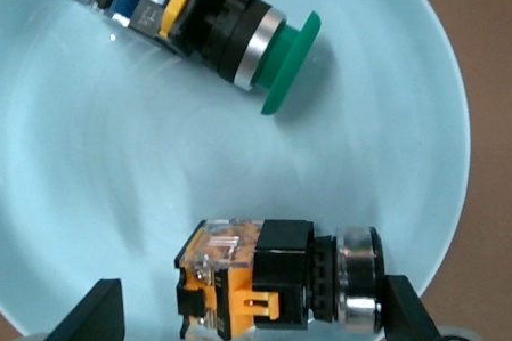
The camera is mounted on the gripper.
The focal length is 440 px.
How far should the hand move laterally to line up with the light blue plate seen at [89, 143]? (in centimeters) Left 6.4 centimeters.
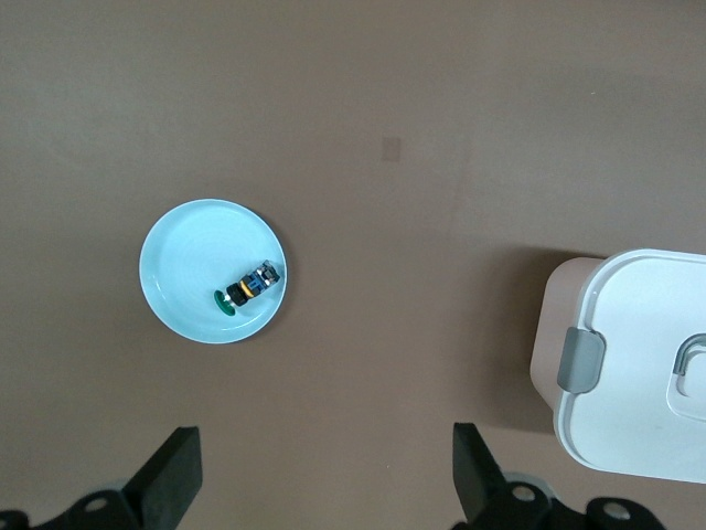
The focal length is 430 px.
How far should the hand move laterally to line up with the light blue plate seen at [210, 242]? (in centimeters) Left 17.7 centimeters.
